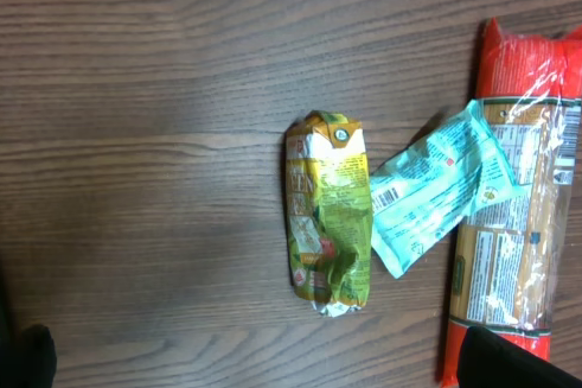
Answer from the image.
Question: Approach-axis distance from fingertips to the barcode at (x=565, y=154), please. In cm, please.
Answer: ~20.7 centimeters.

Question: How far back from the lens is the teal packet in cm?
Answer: ~29.6 centimeters.

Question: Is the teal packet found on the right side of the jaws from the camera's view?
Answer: Yes.

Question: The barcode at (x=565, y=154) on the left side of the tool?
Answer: No.

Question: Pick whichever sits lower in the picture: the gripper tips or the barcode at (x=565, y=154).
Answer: The gripper tips.

